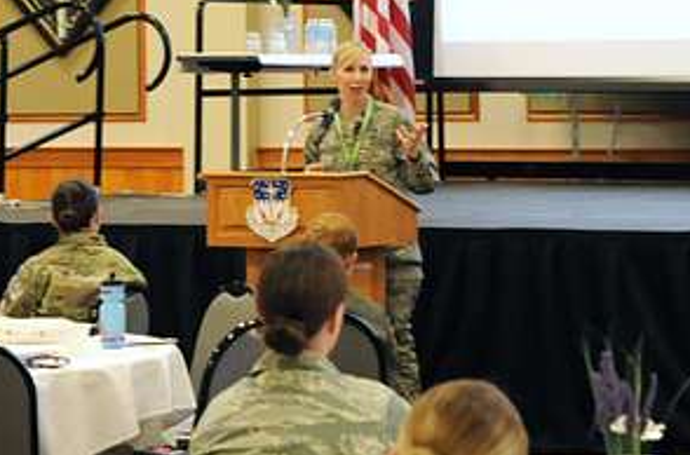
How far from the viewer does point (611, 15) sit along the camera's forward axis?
10.1m

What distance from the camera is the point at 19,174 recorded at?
1293cm

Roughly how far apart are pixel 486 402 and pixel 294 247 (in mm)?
1475

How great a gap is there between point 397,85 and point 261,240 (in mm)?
3359

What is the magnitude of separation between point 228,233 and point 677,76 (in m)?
3.86

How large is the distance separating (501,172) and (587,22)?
201 cm

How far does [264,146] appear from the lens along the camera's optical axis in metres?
12.7

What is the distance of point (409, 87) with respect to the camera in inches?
395

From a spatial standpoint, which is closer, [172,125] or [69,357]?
[69,357]

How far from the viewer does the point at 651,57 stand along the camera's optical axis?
10036 millimetres

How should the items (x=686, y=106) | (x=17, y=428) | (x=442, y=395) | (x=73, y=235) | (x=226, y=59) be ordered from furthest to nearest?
(x=686, y=106)
(x=226, y=59)
(x=73, y=235)
(x=17, y=428)
(x=442, y=395)

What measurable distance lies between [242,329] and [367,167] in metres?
2.07

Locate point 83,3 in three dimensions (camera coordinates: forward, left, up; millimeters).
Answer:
(12786, 1756, 1504)

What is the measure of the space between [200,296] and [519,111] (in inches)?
169

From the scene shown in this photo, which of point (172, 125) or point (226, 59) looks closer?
point (226, 59)

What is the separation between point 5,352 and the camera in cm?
486

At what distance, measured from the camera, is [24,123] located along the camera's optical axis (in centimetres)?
1296

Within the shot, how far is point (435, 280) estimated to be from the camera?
7.89 meters

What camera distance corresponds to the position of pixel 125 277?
6592mm

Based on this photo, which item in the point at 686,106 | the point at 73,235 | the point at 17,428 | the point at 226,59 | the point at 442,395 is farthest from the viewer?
the point at 686,106

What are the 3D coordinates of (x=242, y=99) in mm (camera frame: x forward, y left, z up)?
(12579, 673, 844)

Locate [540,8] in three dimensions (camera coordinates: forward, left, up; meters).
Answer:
(10.20, -1.05, 1.18)
